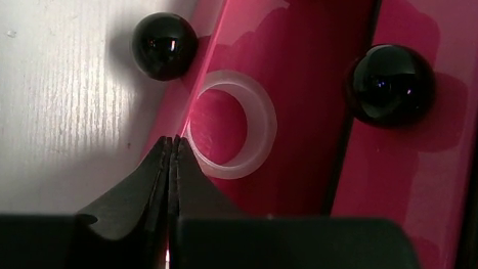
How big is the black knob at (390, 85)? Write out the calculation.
True span ≈ 2.9 cm
Edge pixels: (390, 45), (390, 127)
Span in the image = 127 - 45 = 82 px
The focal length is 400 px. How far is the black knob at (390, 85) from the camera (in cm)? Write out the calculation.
Distance from the camera = focal length * true span / span in the image = 400 * 2.9 / 82 = 14.1 cm
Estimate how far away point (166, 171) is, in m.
0.11
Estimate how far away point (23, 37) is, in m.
0.18
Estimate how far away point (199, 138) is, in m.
0.20
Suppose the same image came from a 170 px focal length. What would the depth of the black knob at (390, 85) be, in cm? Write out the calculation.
Distance from the camera = focal length * true span / span in the image = 170 * 2.9 / 82 = 6.0 cm
